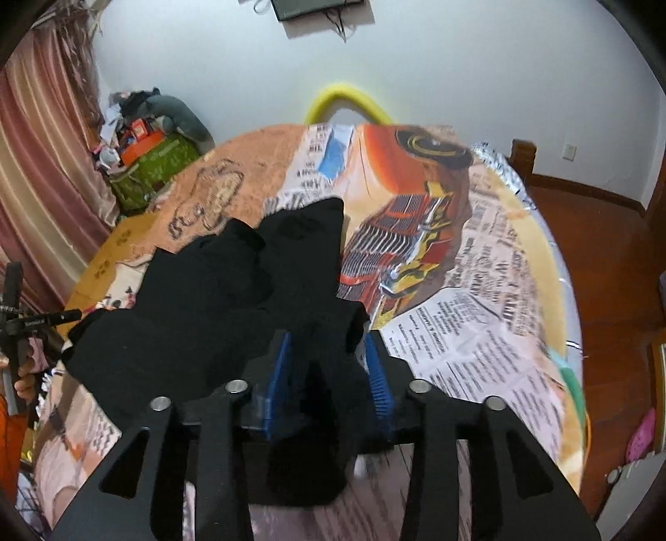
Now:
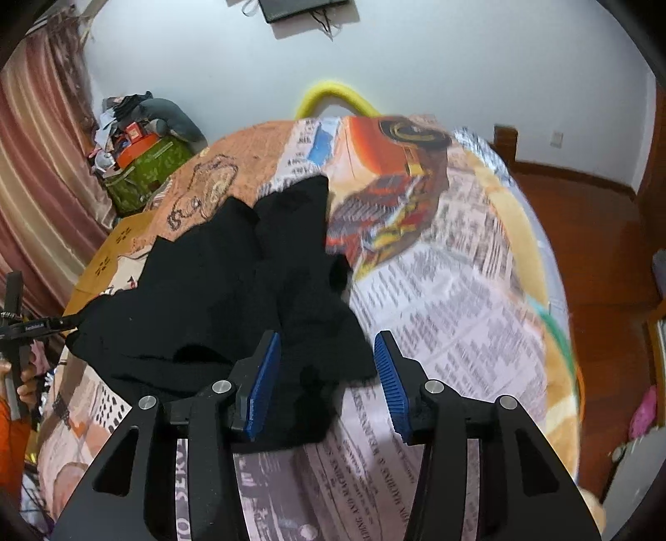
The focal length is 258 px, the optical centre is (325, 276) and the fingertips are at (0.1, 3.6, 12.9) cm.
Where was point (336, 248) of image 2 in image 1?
[351, 288]
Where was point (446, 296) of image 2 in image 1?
[471, 355]
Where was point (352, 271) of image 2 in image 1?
[369, 320]
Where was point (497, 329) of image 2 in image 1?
[521, 395]
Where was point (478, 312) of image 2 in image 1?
[504, 377]
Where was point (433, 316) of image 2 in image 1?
[455, 378]
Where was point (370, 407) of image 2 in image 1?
[383, 474]
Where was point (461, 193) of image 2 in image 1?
[485, 223]
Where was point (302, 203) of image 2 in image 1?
[313, 231]
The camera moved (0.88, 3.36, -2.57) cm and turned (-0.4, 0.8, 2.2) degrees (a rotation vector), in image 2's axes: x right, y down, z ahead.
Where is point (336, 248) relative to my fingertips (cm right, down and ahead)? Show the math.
Match in image 1: (351, 288)
Lens distortion: small
With the camera's turn undone = (351, 288) rotated by (0.4, -0.8, -2.2) degrees = (348, 285)
Shift in y = 285 − 248 = 37 px
Pixels from centre = 285 − 276 = 9 px
Depth = (focal length × move down − pixels from centre × move ahead) / shift = (258 × 3.36 − 9 × (-2.57)) / 37 = (866.88 − (-23.13)) / 37 = 890.01 / 37 = 24.1 cm
Right of the camera = (x − centre x) × depth / focal length = (336 − 325) × 24.1 / 258 = 1.0 cm
Down from the camera = (y − centre y) × depth / focal length = (248 − 276) × 24.1 / 258 = -2.6 cm
From the fingertips = (right, down, depth) − fingertips = (1.0, -2.6, 24.1) − (0.1, 3.6, 12.9) = (0.9, -6.2, 11.2) cm
Would closing now pinch that exact spot? no
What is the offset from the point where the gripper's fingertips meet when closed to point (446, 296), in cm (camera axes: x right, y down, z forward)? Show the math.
Match in image 1: (471, 355)
Lens distortion: too large to triangulate
Depth by eye ≈ 17.2 cm
Right of the camera ≈ 8.7 cm
Down from the camera ≈ 1.4 cm
From the fingertips = (right, down, depth) − fingertips = (8.7, 1.4, 17.2) − (0.1, 3.6, 12.9) = (8.6, -2.2, 4.3) cm
Would closing now pinch that exact spot? no
